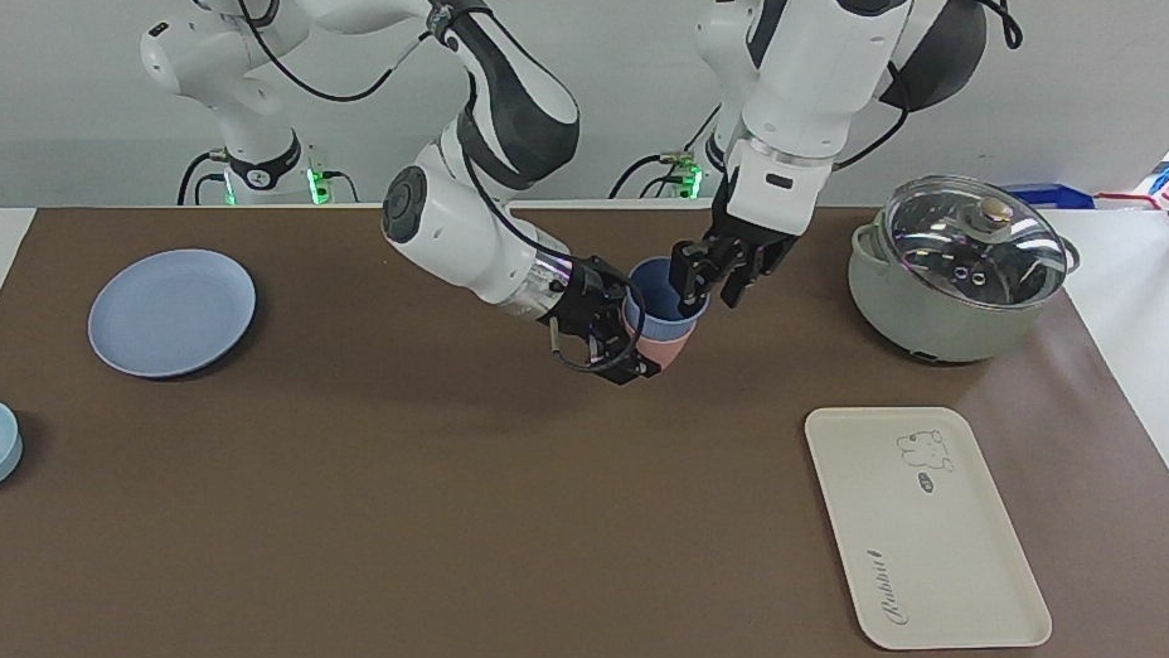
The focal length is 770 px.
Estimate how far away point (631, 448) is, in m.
0.995
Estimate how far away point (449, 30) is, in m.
0.697
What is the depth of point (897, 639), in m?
0.854
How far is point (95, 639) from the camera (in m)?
0.845
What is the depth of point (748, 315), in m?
1.126
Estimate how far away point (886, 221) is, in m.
1.067
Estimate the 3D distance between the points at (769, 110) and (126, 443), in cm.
84.5
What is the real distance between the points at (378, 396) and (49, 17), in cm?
122.4
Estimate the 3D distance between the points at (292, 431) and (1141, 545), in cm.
105.6
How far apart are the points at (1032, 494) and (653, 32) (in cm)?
119.0
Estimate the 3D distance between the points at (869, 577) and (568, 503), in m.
0.357
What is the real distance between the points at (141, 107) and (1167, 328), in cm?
199.9
